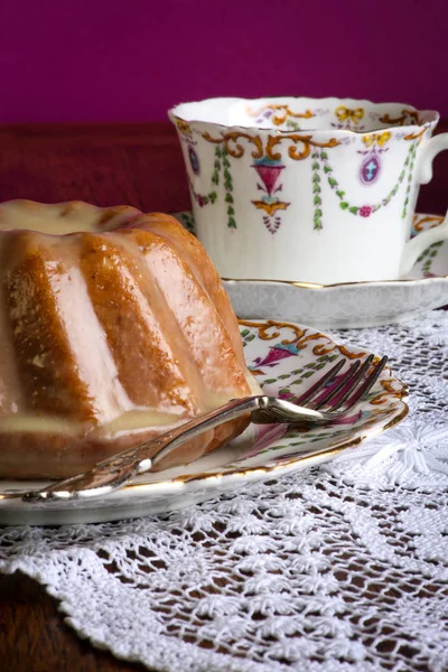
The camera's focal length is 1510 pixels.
real length of the silver fork seen at <260, 412> ... 0.135 m
sensor-to-silver fork seen at <260, 412> distance ... 0.560 m
